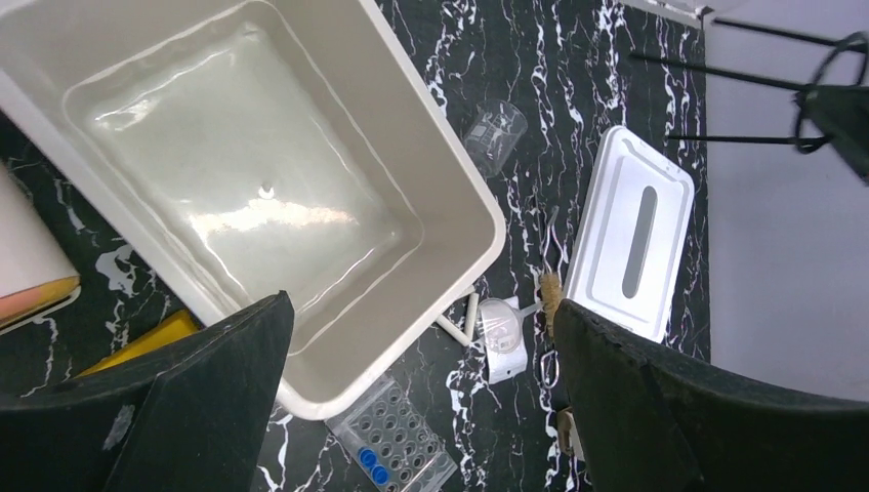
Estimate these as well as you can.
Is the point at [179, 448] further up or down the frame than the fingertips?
down
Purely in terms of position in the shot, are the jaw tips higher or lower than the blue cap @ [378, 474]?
higher
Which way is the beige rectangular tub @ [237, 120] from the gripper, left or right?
left
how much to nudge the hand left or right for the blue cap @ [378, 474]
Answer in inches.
left: 1.5 inches
